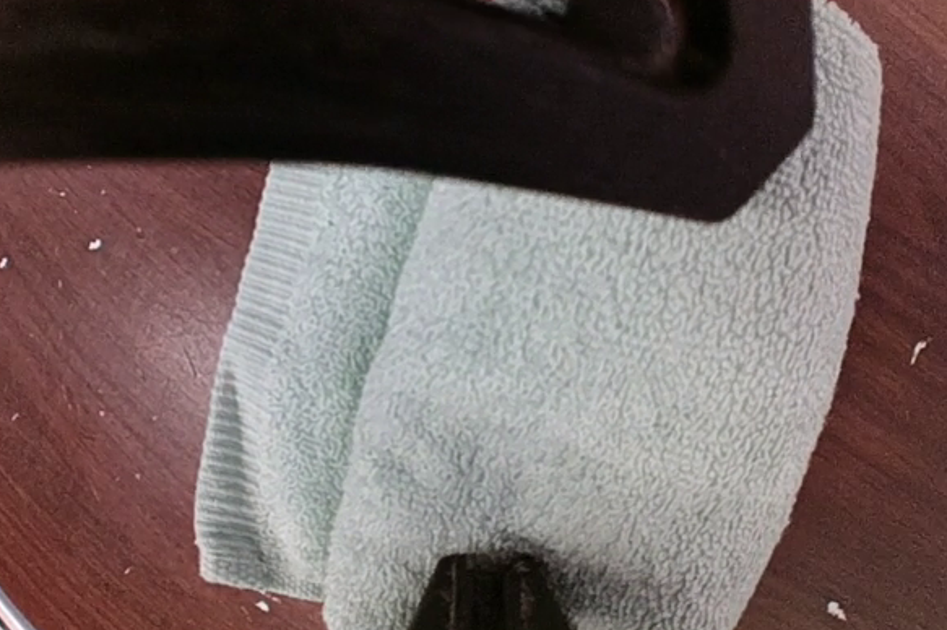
**Question:** How far does the towel at (587, 385) sit to either side of the jaws? Reply in plain English.
**Answer:** Close to 1.4 cm right.

**Question:** Looking at the wrist feed, should the fingers be moved up or down to point at the towel at (587, 385)? Reply in plain English.
**Answer:** Up, in its own frame.

